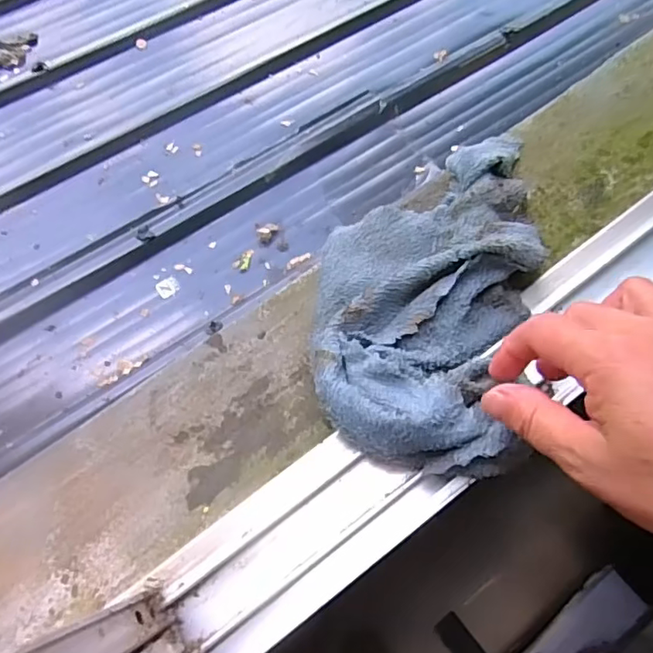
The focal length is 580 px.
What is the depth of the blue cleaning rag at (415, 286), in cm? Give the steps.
Endpoints: (491, 136), (453, 475)
Actual span ≈ 20.6 cm
Span in the image = sqrt((491 - 453)^2 + (475 - 136)^2) = 341 px
Depth = focal length * actual span / span in the image = 580 * 20.6 / 341 = 35.0 cm
